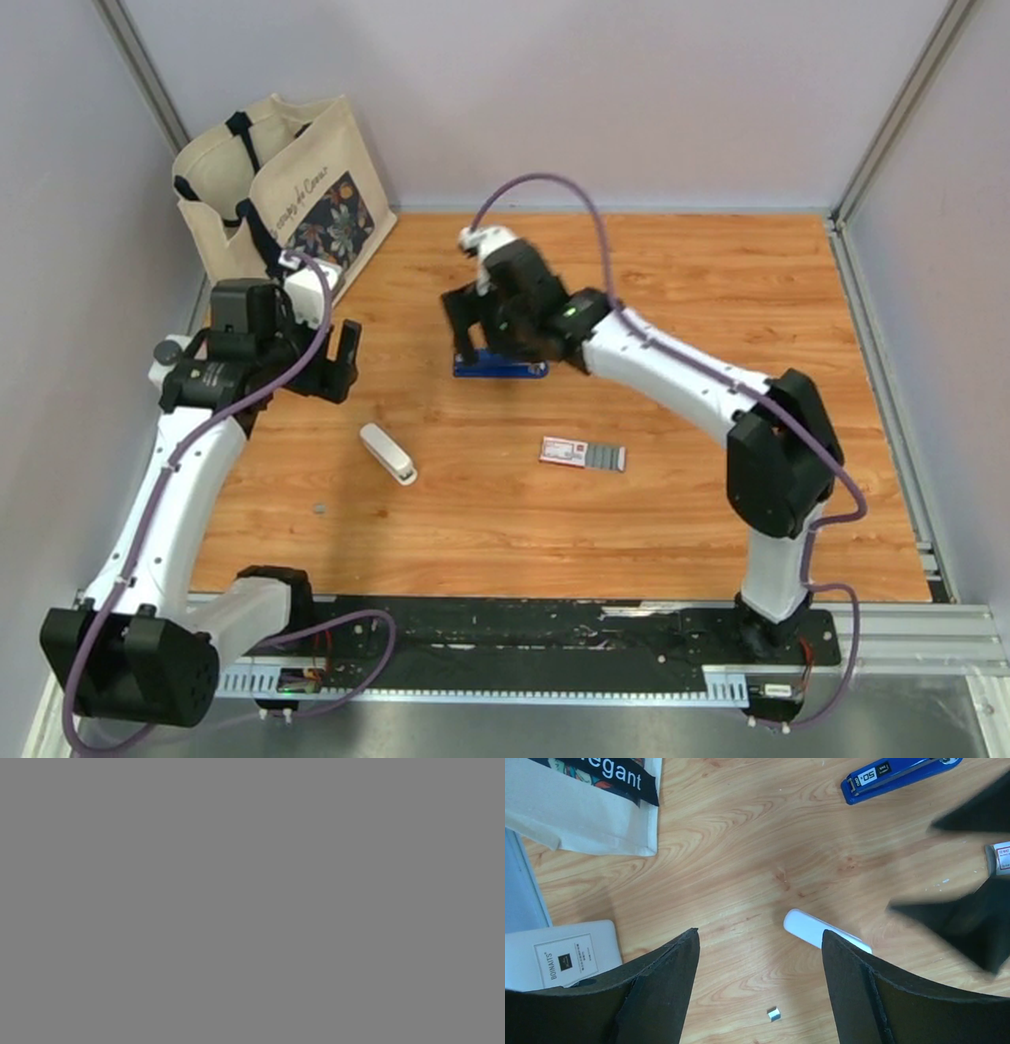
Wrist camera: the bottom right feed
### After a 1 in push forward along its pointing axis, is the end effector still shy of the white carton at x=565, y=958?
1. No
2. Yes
2.

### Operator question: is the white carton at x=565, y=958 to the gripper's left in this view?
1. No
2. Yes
2.

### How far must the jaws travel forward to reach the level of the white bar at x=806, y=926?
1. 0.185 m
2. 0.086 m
2.

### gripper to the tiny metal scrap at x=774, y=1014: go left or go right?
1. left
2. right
2.

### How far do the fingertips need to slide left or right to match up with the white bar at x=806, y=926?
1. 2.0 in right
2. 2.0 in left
1.

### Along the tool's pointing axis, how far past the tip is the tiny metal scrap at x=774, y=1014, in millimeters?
20 mm

